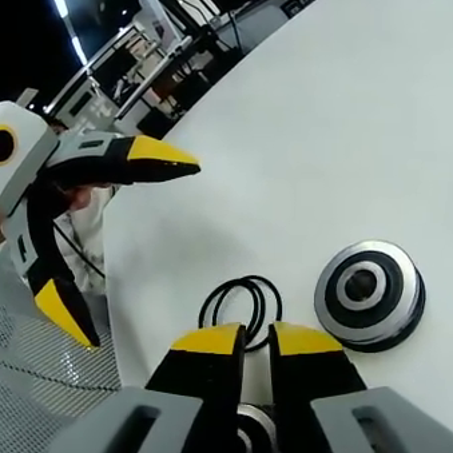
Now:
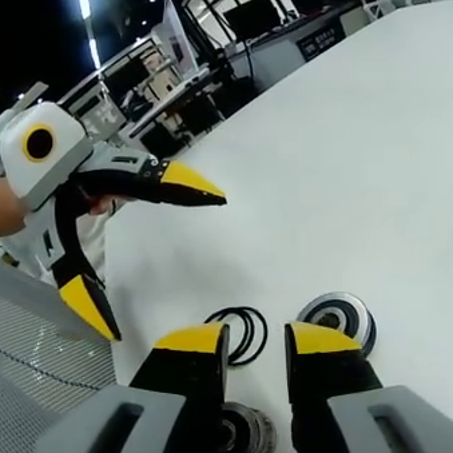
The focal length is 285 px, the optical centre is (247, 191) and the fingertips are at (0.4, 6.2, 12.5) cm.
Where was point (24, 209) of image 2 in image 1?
out of view
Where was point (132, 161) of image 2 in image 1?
[99, 144]
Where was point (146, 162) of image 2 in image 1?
[112, 142]
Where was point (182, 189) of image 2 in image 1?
[150, 163]
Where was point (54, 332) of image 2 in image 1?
[56, 335]
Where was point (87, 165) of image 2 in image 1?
[55, 158]
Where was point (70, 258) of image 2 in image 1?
[44, 261]
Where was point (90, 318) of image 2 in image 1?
[65, 325]
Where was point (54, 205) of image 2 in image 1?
[26, 206]
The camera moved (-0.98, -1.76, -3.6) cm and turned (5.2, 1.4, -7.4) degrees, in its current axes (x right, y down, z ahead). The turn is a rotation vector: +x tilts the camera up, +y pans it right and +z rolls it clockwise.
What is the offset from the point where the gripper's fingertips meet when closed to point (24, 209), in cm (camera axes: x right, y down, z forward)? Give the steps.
Same point in image 1: out of view, so can't triangulate
Estimated depth ≈ 17.9 cm
Right of the camera ≈ -18.2 cm
Down from the camera ≈ 1.5 cm
From the fingertips = (right, down, depth) − fingertips = (-18.2, 1.5, 17.9) − (0.4, 6.2, 12.5) = (-18.6, -4.7, 5.4) cm
Between the fingers? no
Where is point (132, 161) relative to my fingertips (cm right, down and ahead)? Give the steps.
Same point in image 1: (99, 144)
Lens distortion: too large to triangulate
Estimated depth ≈ 21.3 cm
Right of the camera ≈ -9.2 cm
Down from the camera ≈ -2.4 cm
From the fingertips = (right, down, depth) − fingertips = (-9.2, -2.4, 21.3) − (0.4, 6.2, 12.5) = (-9.6, -8.6, 8.8) cm
Between the fingers? no
